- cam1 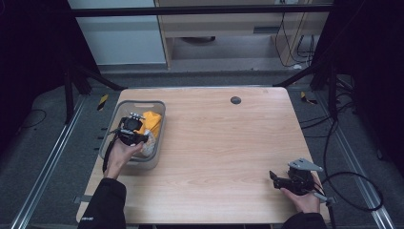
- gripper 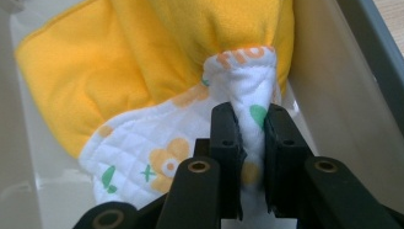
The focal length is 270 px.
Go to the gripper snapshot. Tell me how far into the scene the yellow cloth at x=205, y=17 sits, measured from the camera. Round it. 9 centimetres
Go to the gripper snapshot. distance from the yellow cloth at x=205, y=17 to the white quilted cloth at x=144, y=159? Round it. 8 centimetres
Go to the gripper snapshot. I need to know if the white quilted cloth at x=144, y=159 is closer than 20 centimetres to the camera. Yes
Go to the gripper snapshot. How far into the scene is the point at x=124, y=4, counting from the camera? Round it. 14 centimetres
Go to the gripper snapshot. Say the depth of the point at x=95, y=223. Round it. 6 centimetres
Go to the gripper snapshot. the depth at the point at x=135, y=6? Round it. 14 centimetres
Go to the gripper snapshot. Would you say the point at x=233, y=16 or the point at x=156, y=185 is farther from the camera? The point at x=156, y=185
